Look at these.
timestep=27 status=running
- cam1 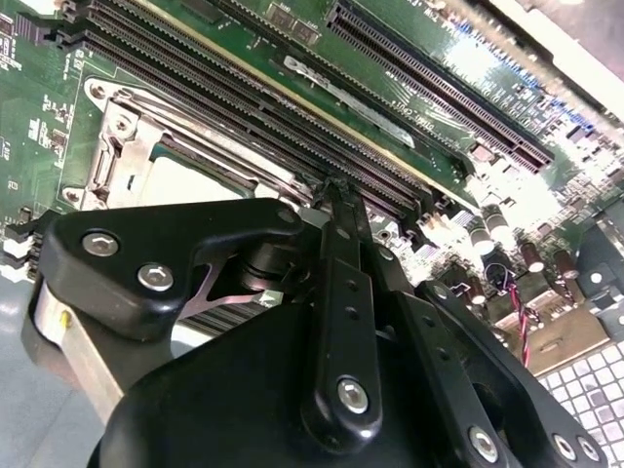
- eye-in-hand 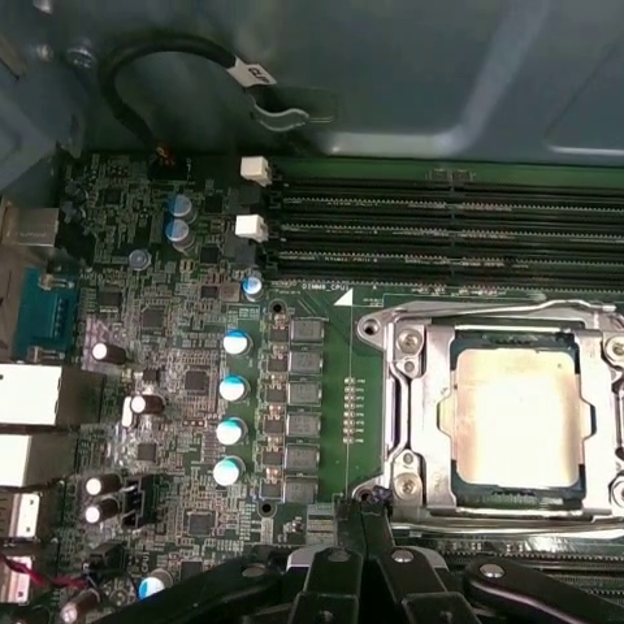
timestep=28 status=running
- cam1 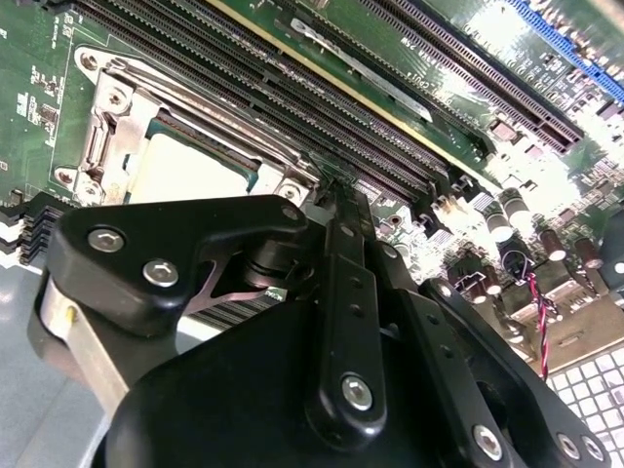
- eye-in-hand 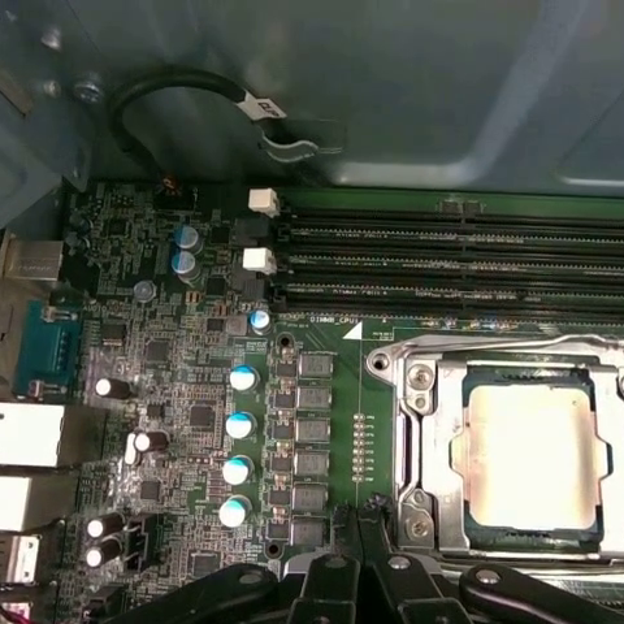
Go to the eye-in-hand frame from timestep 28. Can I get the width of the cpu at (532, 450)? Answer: about 50 millimeters
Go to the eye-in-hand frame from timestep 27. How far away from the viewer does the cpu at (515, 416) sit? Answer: about 165 millimeters
